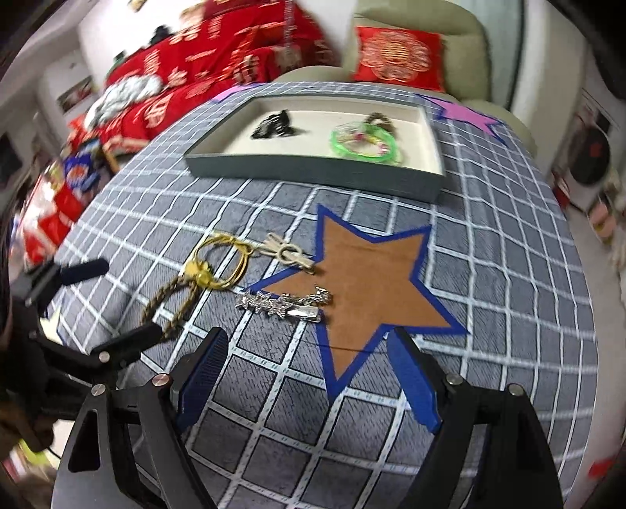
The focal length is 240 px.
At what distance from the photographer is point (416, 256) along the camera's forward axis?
0.581 feet

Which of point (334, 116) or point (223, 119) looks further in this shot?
point (334, 116)

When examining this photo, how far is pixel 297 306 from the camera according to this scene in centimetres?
16.0

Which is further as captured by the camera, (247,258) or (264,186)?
(264,186)

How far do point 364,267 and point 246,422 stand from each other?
136 millimetres

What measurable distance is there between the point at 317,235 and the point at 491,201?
8.11 inches

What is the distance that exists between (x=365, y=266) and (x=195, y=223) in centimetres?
16.7

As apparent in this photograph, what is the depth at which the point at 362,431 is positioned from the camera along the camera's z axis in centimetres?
11.6

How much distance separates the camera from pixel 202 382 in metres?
0.080

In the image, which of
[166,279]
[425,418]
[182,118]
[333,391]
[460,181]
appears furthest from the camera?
[182,118]

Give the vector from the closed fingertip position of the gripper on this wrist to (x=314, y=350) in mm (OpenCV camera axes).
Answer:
(4, 16, 18)

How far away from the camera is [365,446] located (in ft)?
0.364

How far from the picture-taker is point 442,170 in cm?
18.5

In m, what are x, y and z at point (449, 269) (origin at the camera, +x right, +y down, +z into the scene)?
(0.114, 0.002, 0.167)

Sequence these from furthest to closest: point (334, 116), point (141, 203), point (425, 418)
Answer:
1. point (334, 116)
2. point (141, 203)
3. point (425, 418)

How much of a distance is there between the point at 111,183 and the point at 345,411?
49.2 centimetres

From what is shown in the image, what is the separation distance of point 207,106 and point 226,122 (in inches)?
10.03

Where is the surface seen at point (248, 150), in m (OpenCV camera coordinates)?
(-0.075, -0.151, 0.281)

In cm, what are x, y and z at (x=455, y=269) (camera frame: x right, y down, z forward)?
(11.9, 0.2, 16.7)

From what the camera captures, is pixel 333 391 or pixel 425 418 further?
pixel 333 391

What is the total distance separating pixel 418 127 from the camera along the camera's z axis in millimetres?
294

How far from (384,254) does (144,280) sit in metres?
0.215

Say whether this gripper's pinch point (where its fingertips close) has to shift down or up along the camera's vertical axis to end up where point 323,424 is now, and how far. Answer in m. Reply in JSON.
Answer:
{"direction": "down", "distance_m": 0.057}

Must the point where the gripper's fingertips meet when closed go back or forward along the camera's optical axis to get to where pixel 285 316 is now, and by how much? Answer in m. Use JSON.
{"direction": "forward", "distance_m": 0.032}

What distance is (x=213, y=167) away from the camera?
245mm

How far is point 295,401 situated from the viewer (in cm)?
13.1

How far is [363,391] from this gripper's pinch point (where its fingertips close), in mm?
51
